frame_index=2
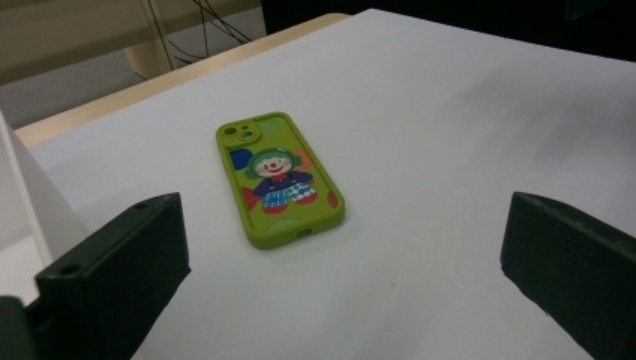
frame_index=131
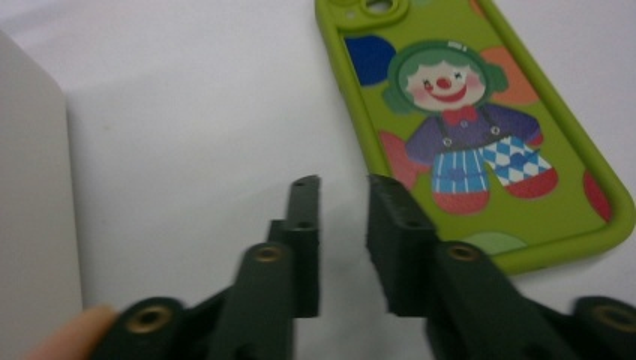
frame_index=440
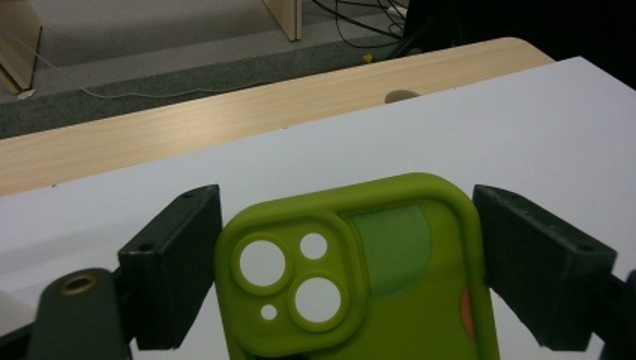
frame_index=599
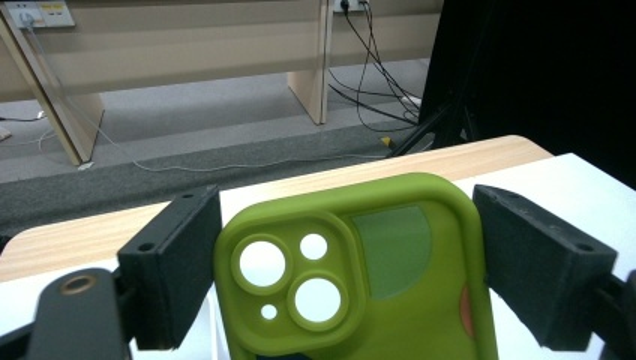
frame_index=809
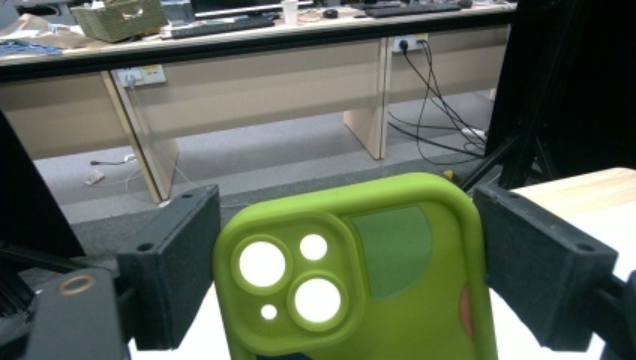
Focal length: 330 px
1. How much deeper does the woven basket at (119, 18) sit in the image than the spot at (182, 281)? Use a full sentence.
In this image, the woven basket at (119, 18) is behind the spot at (182, 281) by roughly 123.0 cm.
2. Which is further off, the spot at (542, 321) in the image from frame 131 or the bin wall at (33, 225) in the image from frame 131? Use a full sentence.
From the camera's viewpoint, the farther of the spot at (542, 321) in the image from frame 131 and the bin wall at (33, 225) in the image from frame 131 is the bin wall at (33, 225) in the image from frame 131.
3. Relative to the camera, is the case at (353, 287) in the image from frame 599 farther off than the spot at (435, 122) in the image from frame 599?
no
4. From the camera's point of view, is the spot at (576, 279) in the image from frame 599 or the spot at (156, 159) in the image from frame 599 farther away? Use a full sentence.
For the spot at (156, 159) in the image from frame 599 versus the spot at (576, 279) in the image from frame 599, the deeper object is the spot at (156, 159) in the image from frame 599.
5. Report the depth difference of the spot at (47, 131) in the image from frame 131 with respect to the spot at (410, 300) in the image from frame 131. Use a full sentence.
From the viewpoint, the spot at (47, 131) in the image from frame 131 is farther than the spot at (410, 300) in the image from frame 131 by approximately 5.4 cm.
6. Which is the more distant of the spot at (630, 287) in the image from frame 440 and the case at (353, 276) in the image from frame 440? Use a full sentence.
Given the spot at (630, 287) in the image from frame 440 and the case at (353, 276) in the image from frame 440, the farther one from the lens is the case at (353, 276) in the image from frame 440.
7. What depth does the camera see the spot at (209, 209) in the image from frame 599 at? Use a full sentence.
The z-distance from the camera to the spot at (209, 209) in the image from frame 599 is 8.7 cm.
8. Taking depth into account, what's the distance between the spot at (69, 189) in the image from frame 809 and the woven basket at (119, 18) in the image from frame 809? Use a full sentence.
Taking depth into account, the spot at (69, 189) in the image from frame 809 and the woven basket at (119, 18) in the image from frame 809 are 105.7 cm apart.
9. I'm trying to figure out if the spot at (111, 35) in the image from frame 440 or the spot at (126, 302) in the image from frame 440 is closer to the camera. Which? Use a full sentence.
Measured from the camera, the closer of the spot at (111, 35) in the image from frame 440 and the spot at (126, 302) in the image from frame 440 is the spot at (126, 302) in the image from frame 440.
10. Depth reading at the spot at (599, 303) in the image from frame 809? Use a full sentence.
Along the camera's viewing axis, the spot at (599, 303) in the image from frame 809 is 6.4 cm out.
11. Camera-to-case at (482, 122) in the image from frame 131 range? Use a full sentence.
The distance from the camera to the case at (482, 122) in the image from frame 131 is 13.3 cm.
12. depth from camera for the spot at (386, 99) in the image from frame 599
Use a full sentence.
The range from the camera to the spot at (386, 99) in the image from frame 599 is 208.8 cm.
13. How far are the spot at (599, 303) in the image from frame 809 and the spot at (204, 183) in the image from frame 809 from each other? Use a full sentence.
The distance of the spot at (599, 303) in the image from frame 809 from the spot at (204, 183) in the image from frame 809 is about 186.5 cm.
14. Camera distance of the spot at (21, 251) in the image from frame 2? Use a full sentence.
The photo places the spot at (21, 251) in the image from frame 2 at a depth of 23.8 cm.
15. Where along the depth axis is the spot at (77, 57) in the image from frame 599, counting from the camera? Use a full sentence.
The z-distance from the camera to the spot at (77, 57) in the image from frame 599 is 130.4 cm.
